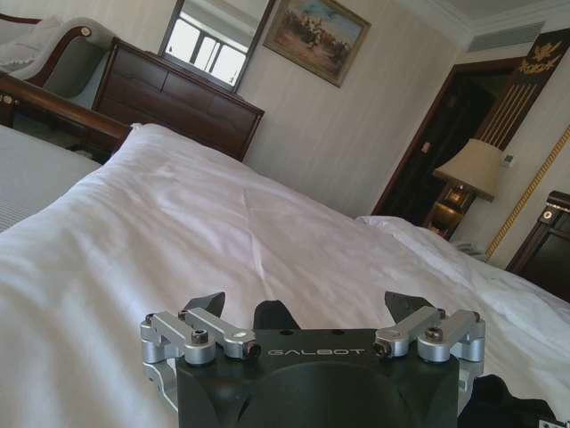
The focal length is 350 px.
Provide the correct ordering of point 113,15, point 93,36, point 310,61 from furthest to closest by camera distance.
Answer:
1. point 310,61
2. point 113,15
3. point 93,36

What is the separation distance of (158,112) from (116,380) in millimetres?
2645

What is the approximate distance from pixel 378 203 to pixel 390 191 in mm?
187

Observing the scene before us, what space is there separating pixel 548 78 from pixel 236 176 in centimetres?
246.5

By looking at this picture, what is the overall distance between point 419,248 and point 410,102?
2.524 metres

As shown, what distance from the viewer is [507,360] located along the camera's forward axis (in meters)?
0.671

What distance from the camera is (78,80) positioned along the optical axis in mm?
2569

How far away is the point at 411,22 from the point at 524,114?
143.1 cm

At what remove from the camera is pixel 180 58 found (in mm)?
2895

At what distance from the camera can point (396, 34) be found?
3.230 meters

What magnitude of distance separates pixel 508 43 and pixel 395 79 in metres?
0.926

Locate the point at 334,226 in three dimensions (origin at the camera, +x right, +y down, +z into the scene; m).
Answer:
(0.140, 0.024, 1.045)

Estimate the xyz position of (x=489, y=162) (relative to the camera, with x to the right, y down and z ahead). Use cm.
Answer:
(129.5, -36.1, 223.8)

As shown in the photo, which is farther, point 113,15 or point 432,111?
point 432,111

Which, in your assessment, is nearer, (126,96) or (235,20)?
(126,96)

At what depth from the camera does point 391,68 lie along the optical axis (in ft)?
10.915

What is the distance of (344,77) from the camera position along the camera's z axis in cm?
325.4

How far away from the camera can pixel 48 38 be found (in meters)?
2.322

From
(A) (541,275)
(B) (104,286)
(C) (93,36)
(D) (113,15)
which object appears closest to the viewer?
(B) (104,286)

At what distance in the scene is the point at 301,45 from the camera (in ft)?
10.110

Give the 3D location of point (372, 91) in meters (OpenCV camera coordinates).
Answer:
(0.820, -1.225, 3.363)

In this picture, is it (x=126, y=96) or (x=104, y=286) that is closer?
(x=104, y=286)

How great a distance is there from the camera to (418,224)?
3.659 meters
